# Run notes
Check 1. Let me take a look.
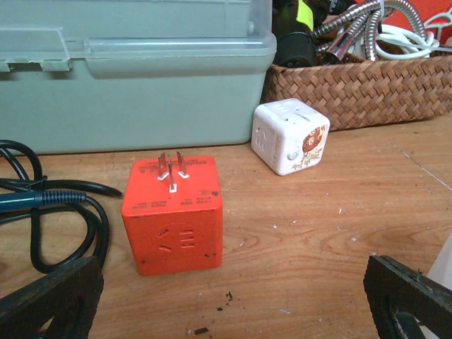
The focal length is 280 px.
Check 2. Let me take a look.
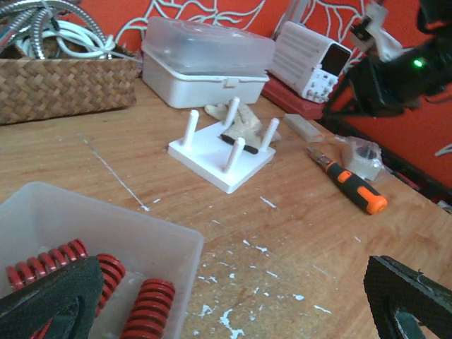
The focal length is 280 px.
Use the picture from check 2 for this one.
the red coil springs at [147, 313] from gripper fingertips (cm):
14.0
